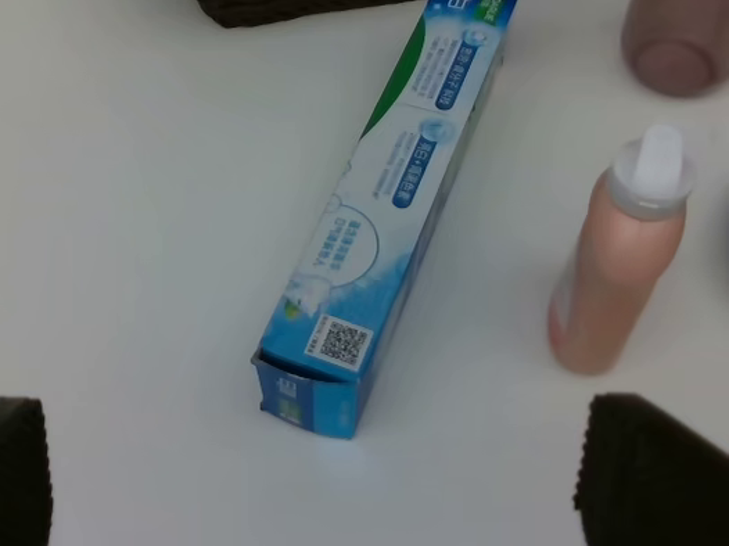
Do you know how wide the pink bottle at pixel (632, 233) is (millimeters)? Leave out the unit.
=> 32
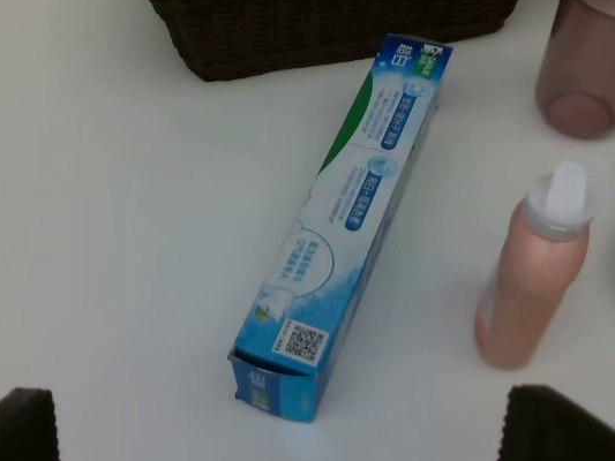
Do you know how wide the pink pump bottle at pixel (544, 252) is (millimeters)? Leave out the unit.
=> 31
